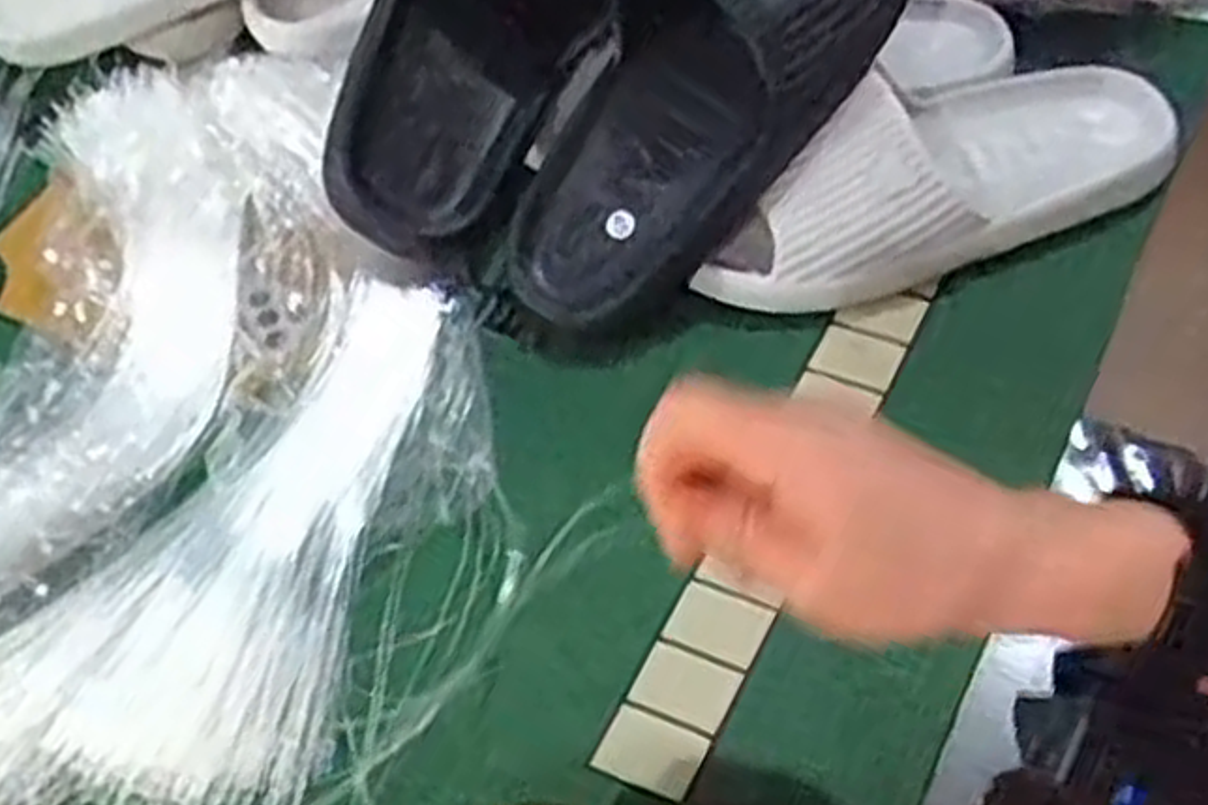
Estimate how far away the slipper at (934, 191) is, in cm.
65.2
